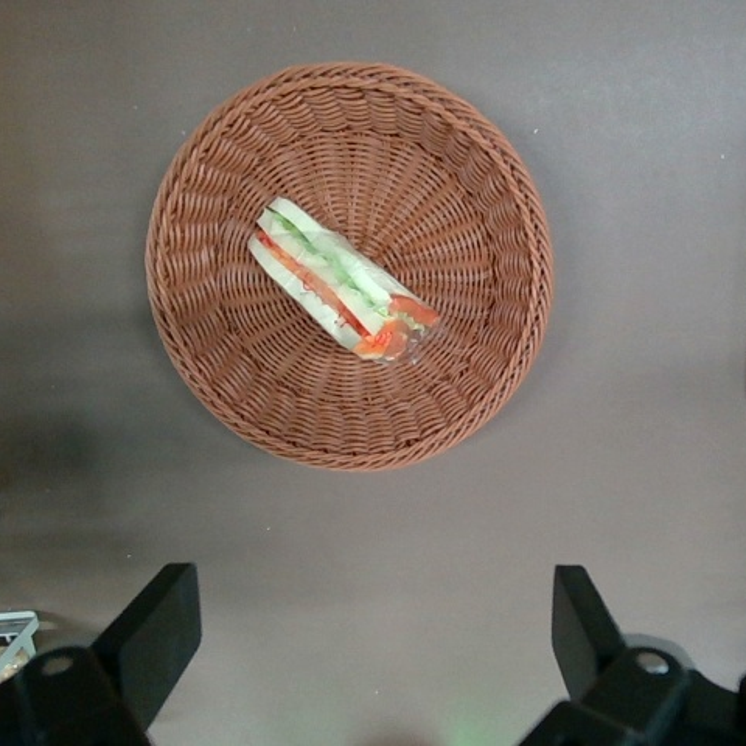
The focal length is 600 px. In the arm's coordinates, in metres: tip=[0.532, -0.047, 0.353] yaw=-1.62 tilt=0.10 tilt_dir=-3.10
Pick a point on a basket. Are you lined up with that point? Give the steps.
Basket: at (459, 188)
Spot straight below the gripper: (404, 332)
Error right in the picture: about 0.045 m
Error up in the picture: about 0.114 m
Picture right, in the arm's axes = (cos(yaw), sin(yaw)) = (cos(-1.62), sin(-1.62)) = (-0.049, -0.999)
Picture up, in the arm's axes = (-sin(yaw), cos(yaw)) = (0.999, -0.049)
Move = error right * picture right + error up * picture up = 0.045 * (-0.049, -0.999) + 0.114 * (0.999, -0.049) = (0.112, -0.051) m
New position = tip + move = (0.532, -0.047) + (0.112, -0.051) = (0.644, -0.098) m
Distance to move = sqrt(0.112^2 + (-0.051)^2) = 0.123 m
Lined up (within 0.02 m)? 0.123 >= 0.02, so no
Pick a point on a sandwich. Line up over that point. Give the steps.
Sandwich: at (341, 282)
Spot straight below the gripper: (404, 332)
Error right in the picture: about -0.038 m
Error up in the picture: about 0.053 m
Picture right, in the arm's axes = (cos(yaw), sin(yaw)) = (cos(-1.62), sin(-1.62)) = (-0.049, -0.999)
Picture up, in the arm's axes = (-sin(yaw), cos(yaw)) = (0.999, -0.049)
Move = error right * picture right + error up * picture up = -0.038 * (-0.049, -0.999) + 0.053 * (0.999, -0.049) = (0.055, 0.035) m
New position = tip + move = (0.532, -0.047) + (0.055, 0.035) = (0.587, -0.012) m
Distance to move = sqrt(0.055^2 + 0.035^2) = 0.065 m
Lined up to begin with (within 0.02 m)? 0.065 >= 0.02, so no
